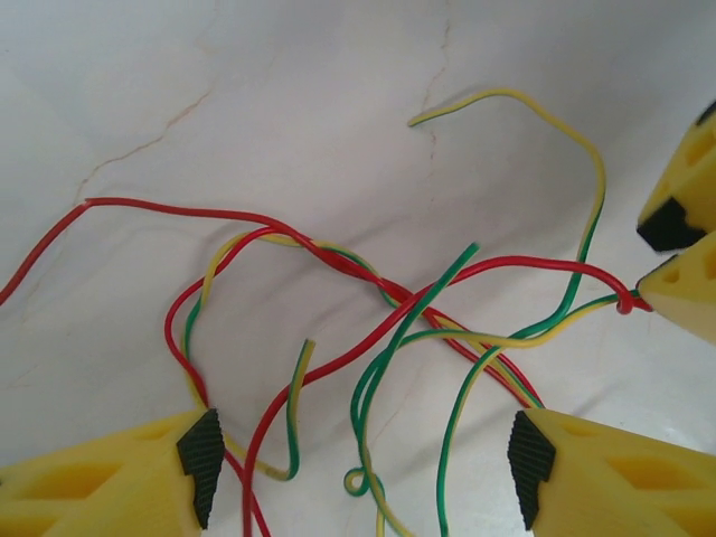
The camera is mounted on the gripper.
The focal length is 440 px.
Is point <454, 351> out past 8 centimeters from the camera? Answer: Yes
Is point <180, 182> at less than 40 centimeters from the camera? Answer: Yes
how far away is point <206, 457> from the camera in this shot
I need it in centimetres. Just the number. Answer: 8.8
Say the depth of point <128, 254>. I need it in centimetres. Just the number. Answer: 18.5
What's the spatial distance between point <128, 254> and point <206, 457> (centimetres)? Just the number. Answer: 12.6
